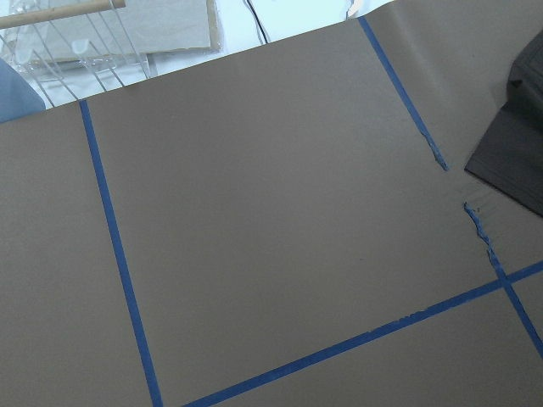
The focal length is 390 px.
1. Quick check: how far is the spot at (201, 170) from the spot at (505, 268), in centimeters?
I'd say 37.6 centimeters.
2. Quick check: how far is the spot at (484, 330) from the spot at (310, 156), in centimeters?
I'd say 27.8 centimeters.
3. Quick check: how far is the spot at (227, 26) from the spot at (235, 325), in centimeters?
I'd say 50.9 centimeters.
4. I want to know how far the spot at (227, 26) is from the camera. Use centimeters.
It's 68.4 centimeters away.
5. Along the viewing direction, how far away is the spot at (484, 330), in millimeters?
The spot at (484, 330) sits about 431 millimeters away.
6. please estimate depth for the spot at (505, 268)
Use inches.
It's about 17.8 inches away.
